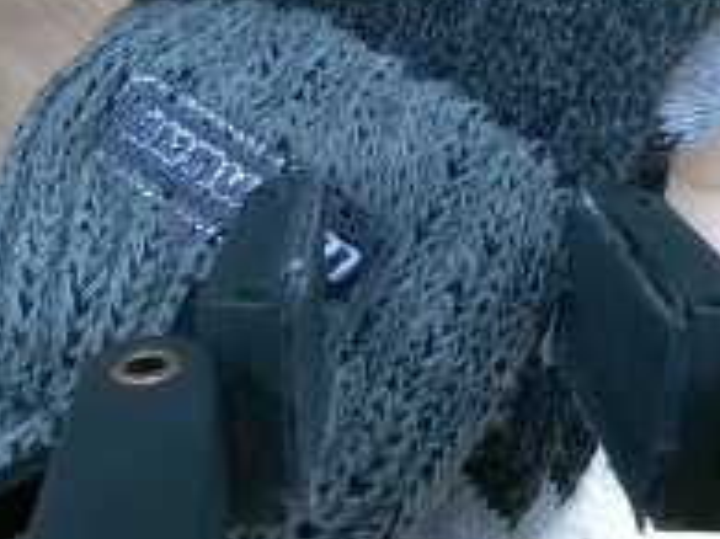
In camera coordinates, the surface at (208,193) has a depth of 10.4 centimeters.
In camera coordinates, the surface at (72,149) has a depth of 11.1 centimeters.
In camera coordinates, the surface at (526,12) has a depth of 13.4 centimeters.
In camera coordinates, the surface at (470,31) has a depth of 13.3 centimeters.
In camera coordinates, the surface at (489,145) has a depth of 11.1 centimeters.
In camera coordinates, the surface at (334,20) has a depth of 13.6 centimeters.
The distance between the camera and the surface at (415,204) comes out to 10.2 centimeters.
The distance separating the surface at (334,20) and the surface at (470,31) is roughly 2.4 centimeters.
